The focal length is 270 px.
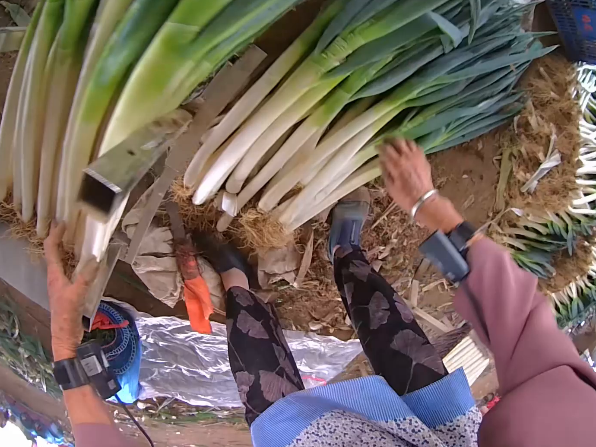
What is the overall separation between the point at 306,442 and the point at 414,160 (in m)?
0.474

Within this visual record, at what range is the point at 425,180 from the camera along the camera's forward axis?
0.366 meters

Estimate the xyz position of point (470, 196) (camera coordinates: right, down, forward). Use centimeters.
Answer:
(58.3, -9.7, 76.1)

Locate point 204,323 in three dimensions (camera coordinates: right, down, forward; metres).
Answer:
(-0.235, 0.245, 0.599)

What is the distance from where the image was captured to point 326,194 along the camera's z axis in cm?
55.4

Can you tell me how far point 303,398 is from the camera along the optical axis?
1.080 ft

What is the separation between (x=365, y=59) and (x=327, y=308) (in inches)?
31.75

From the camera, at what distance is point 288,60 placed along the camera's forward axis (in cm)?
34.7

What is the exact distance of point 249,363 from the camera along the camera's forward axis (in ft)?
1.420

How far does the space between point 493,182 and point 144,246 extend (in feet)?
3.559

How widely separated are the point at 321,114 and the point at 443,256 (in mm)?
286

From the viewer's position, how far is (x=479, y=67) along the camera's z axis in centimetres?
41.1

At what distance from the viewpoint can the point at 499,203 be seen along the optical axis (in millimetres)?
801

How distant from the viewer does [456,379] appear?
0.918ft

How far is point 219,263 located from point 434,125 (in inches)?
23.61

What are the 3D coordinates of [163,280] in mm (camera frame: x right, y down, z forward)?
(-320, 132, 564)

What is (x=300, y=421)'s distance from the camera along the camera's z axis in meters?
0.327
